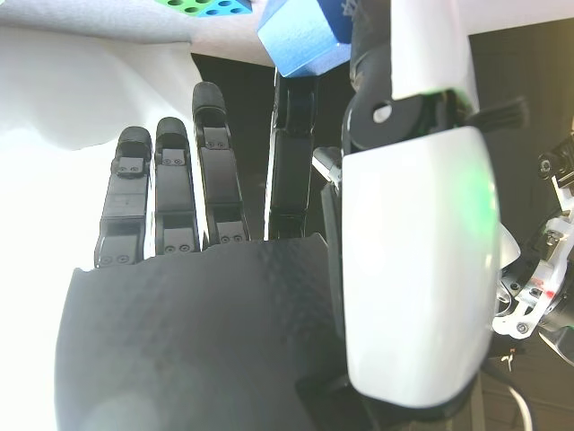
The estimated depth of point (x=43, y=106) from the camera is 24 cm.
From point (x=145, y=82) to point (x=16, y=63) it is 12 cm.
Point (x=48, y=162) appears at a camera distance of 25 cm.
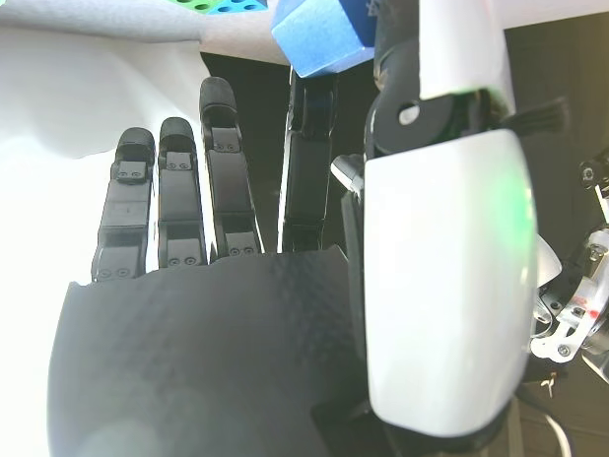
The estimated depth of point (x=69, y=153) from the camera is 27 cm.
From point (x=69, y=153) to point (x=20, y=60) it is 8 cm.
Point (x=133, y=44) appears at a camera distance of 32 cm.
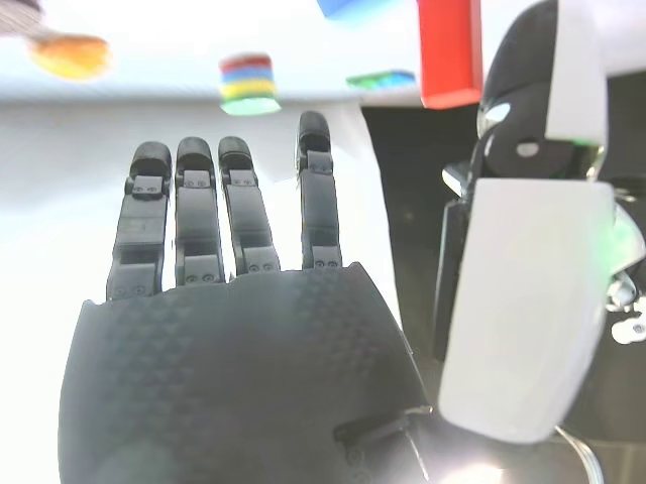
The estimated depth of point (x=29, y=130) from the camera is 30 cm.
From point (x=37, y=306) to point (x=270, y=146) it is 32 cm.
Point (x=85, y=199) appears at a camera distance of 33 cm.
